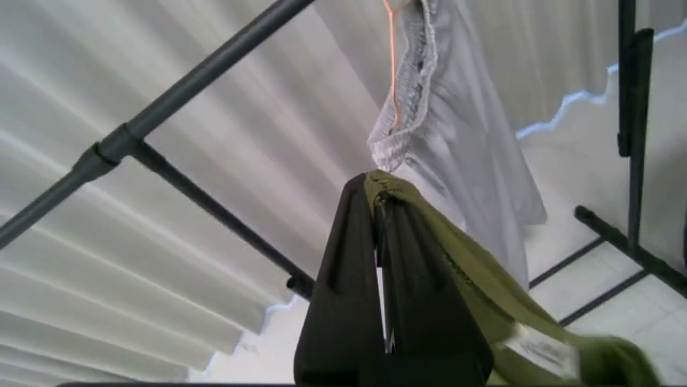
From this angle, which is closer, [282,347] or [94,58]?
[94,58]

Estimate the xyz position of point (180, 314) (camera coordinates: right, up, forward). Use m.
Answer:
(-0.636, -0.476, 1.387)

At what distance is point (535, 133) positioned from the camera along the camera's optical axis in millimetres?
1463

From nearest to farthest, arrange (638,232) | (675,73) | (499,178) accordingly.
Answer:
(499,178) < (638,232) < (675,73)

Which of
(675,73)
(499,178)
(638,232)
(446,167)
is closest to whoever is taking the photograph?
(446,167)

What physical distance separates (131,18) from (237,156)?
45.9cm

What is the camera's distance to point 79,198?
100.6 centimetres

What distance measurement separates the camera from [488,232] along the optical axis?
0.651 metres

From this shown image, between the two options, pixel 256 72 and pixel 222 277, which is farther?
pixel 222 277

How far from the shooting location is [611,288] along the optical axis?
1001 mm

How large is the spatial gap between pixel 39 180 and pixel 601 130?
1.855m

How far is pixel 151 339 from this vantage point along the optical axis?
1.402m

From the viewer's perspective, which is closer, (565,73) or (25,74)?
(25,74)

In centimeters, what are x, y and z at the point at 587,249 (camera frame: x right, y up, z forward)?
(78.5, -17.1, 108.7)

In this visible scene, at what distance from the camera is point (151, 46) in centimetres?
84.8

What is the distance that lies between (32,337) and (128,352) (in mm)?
321

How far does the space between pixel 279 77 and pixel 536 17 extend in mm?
880

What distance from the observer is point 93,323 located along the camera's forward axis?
1.253 meters

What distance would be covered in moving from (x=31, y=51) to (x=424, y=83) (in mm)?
873

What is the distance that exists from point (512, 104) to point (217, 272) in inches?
51.88

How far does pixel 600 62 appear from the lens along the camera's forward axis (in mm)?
1324

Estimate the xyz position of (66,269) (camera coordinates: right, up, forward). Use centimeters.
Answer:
(-87.7, -23.6, 110.5)

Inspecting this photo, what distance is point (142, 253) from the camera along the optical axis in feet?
3.872
